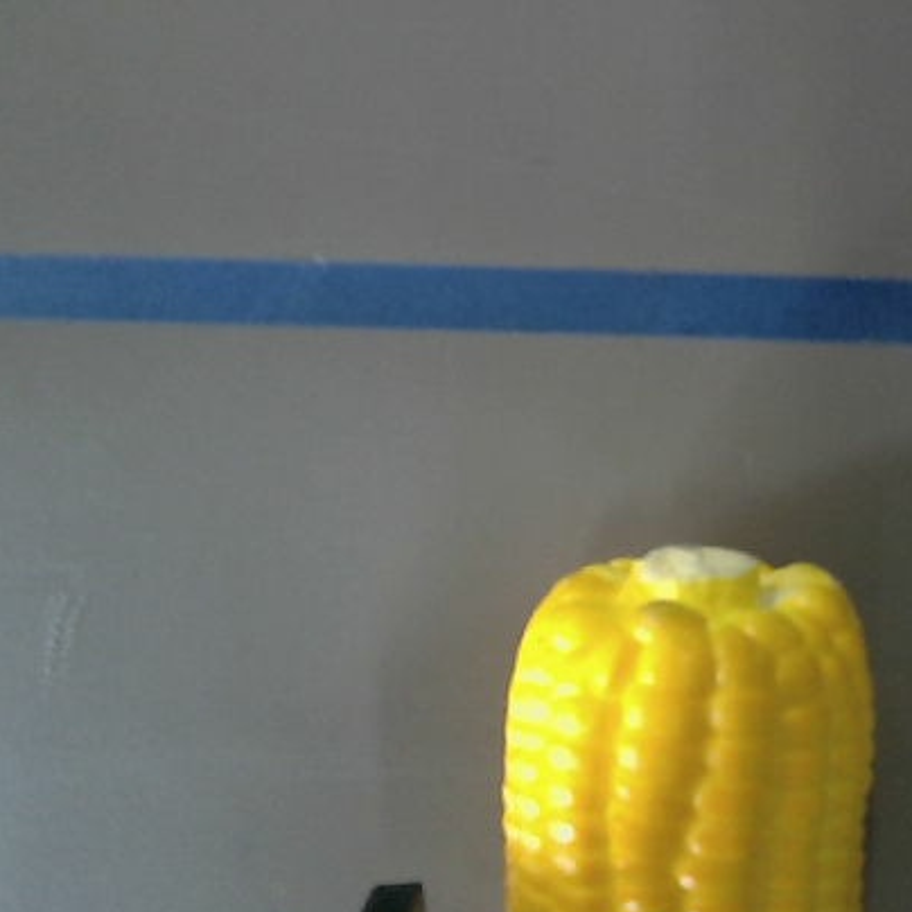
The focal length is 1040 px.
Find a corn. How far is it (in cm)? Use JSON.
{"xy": [691, 750], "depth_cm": 12.0}
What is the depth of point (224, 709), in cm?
17.1
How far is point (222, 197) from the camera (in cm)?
15.9
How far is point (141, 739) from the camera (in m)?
0.17
